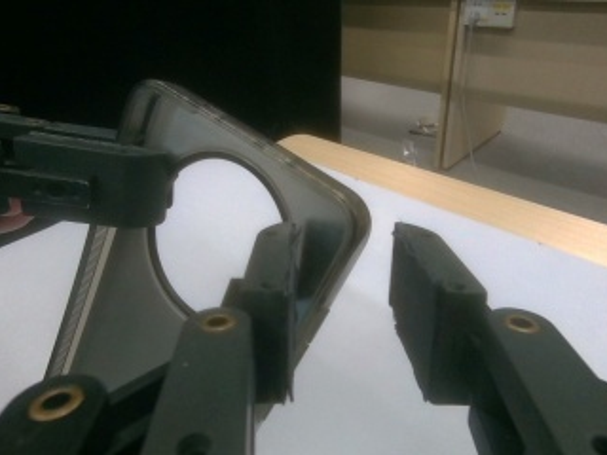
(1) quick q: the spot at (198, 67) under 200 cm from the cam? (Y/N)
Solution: Y
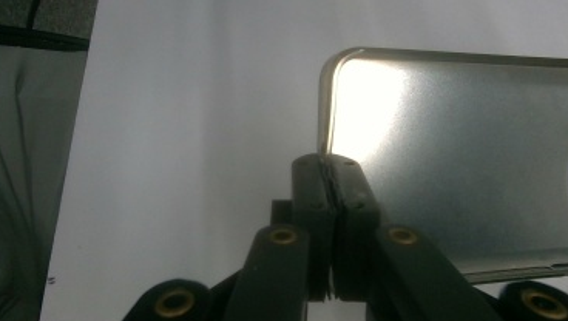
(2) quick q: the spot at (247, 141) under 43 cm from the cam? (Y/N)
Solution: Y
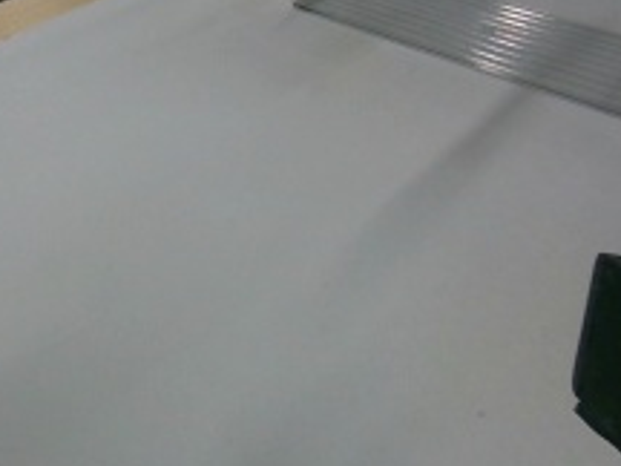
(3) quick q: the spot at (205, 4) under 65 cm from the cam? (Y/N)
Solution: Y
